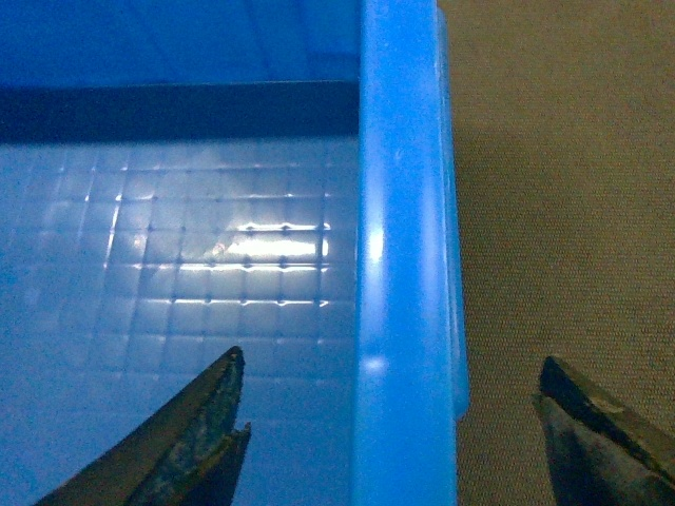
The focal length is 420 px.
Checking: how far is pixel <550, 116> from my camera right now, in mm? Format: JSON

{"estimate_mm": 277}

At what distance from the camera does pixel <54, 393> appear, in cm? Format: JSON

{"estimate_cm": 22.8}

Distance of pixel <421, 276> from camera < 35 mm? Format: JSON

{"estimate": false}

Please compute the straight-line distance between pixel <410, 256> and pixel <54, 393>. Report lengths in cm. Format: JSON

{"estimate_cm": 24.1}

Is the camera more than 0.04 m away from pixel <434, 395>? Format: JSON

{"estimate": true}

